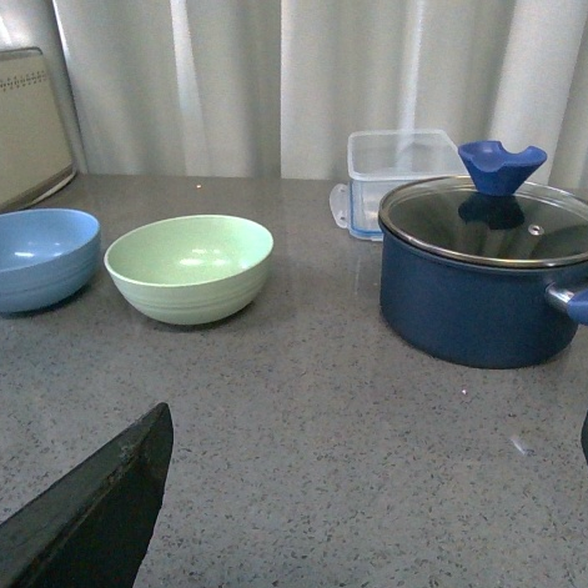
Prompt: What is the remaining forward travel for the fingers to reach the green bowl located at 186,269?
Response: 34.8 cm

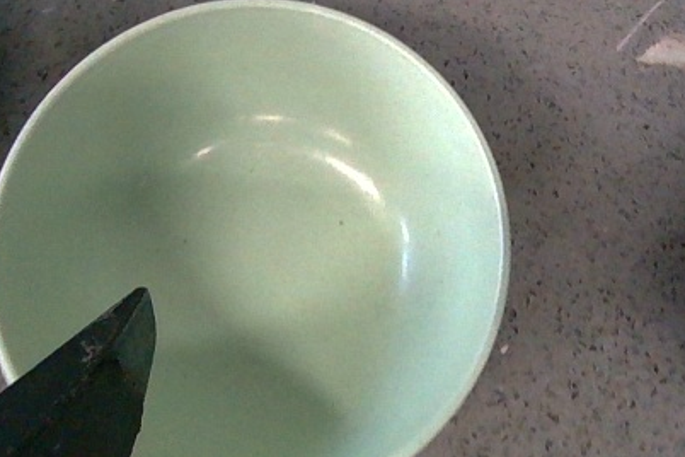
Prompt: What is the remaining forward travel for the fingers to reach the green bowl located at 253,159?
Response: 12.5 cm

